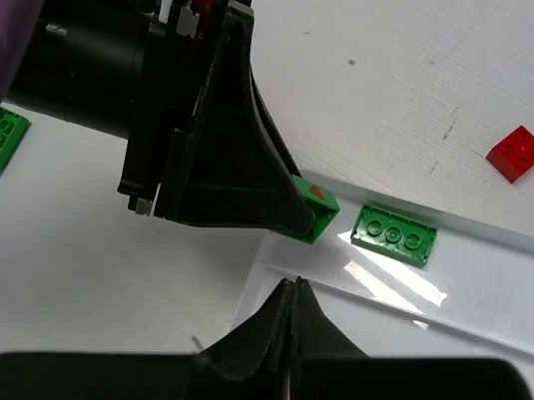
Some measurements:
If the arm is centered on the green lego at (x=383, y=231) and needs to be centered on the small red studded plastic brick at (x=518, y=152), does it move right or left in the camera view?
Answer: right
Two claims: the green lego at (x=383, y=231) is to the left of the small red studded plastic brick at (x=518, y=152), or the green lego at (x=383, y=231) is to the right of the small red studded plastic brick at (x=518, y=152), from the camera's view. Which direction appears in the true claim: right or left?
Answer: left
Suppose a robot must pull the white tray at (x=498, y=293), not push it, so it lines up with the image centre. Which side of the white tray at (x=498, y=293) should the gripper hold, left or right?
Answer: left
